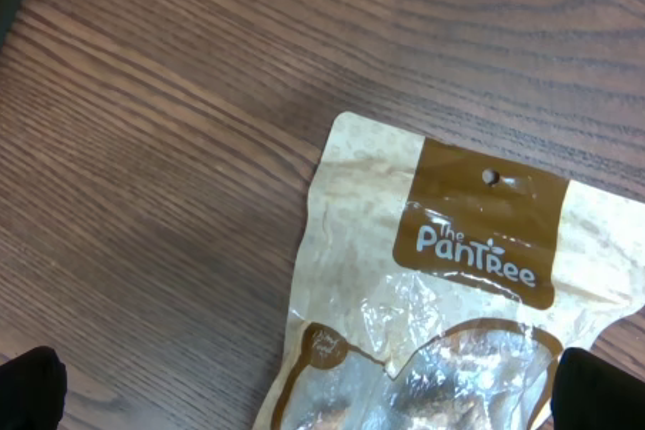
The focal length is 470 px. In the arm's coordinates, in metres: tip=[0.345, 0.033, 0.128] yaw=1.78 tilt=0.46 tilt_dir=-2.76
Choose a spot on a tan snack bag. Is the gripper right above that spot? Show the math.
Tan snack bag: pixel (475, 260)
Where the gripper would land: (320, 284)
Offset right in the picture: about 0.067 m
Offset up in the picture: about 0.013 m
Picture right, in the arm's axes = (cos(yaw), sin(yaw)) = (cos(1.78), sin(1.78)) = (-0.208, 0.978)
Picture up, in the arm's axes = (-sin(yaw), cos(yaw)) = (-0.978, -0.208)
Move = offset right * picture right + offset up * picture up = 0.067 * (-0.208, 0.978) + 0.013 * (-0.978, -0.208) = (-0.027, 0.063) m
Target = tip + move = (0.345, 0.033) + (-0.027, 0.063) = (0.318, 0.096) m
Distance to move = sqrt((-0.027)^2 + 0.063^2) = 0.069 m
Lined up (within 0.02 m)? 0.069 >= 0.02, so no
